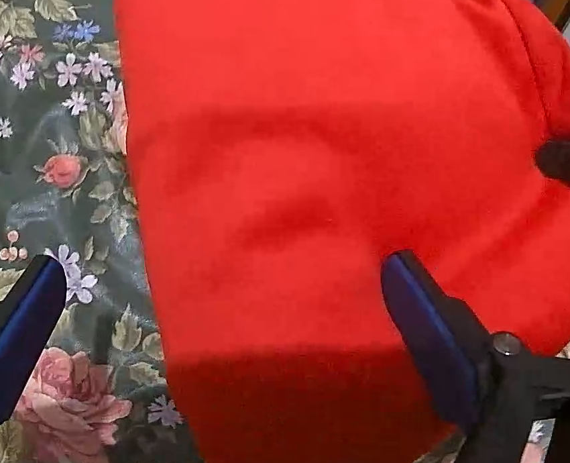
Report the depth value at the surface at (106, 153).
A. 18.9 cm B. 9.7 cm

A

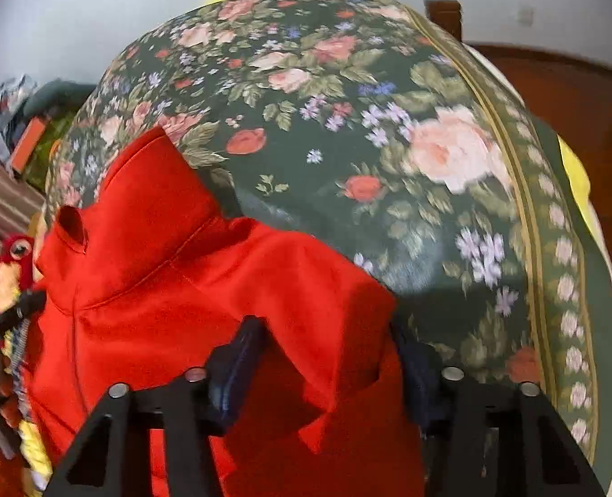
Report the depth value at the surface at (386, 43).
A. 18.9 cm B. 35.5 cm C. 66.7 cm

A

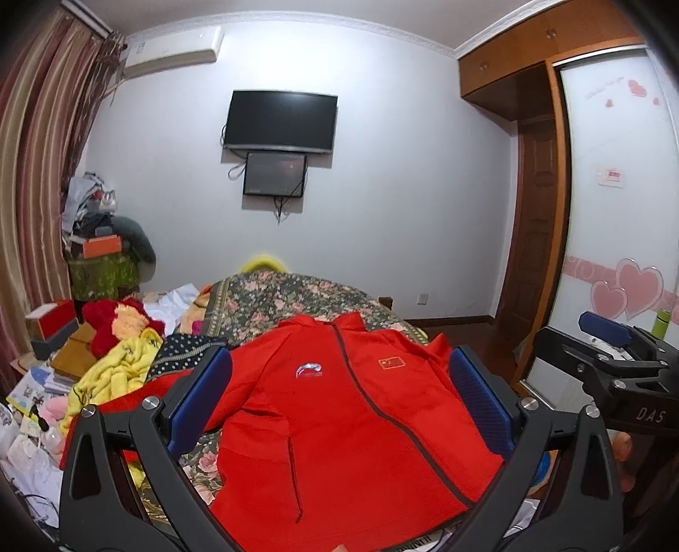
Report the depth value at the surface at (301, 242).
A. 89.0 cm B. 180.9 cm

B

